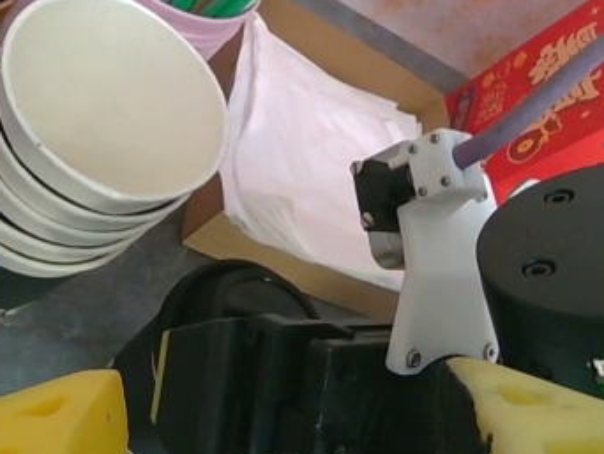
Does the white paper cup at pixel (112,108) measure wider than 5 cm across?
yes
